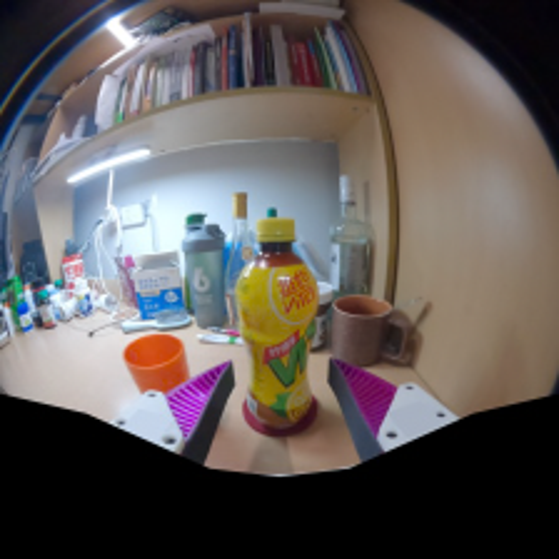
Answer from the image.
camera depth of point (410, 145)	25 cm.
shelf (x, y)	(238, 113)
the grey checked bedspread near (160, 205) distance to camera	Not visible.
